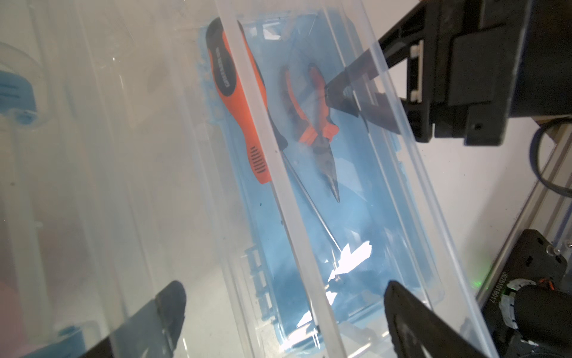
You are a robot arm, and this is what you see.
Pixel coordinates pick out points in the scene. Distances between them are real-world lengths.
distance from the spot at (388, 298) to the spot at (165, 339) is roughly 10 cm
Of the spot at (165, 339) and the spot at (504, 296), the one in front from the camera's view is the spot at (165, 339).
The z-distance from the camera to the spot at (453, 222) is 28 cm.
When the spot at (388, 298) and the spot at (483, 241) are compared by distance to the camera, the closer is the spot at (388, 298).
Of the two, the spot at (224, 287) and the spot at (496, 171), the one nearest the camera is the spot at (224, 287).
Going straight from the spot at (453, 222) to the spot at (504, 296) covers 11 cm.
